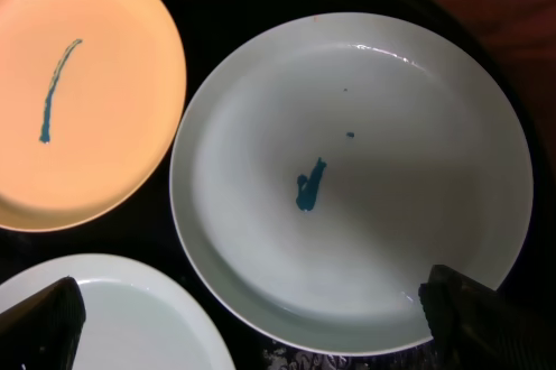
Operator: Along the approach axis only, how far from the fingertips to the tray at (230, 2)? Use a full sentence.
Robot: The fingertips would come level with the tray at (230, 2) after a forward move of 205mm.
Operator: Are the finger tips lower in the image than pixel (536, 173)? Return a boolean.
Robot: True.
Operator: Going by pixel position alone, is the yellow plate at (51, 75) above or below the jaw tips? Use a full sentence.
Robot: The yellow plate at (51, 75) appears above the jaw tips in the camera image.
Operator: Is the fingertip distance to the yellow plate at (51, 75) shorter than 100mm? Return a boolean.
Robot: false
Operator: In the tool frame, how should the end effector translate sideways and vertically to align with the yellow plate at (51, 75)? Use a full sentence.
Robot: The sideways and vertical offset from the gripper's axis to the yellow plate at (51, 75) is 134mm to the left and 26mm up.
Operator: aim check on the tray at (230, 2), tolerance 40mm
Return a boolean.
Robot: false
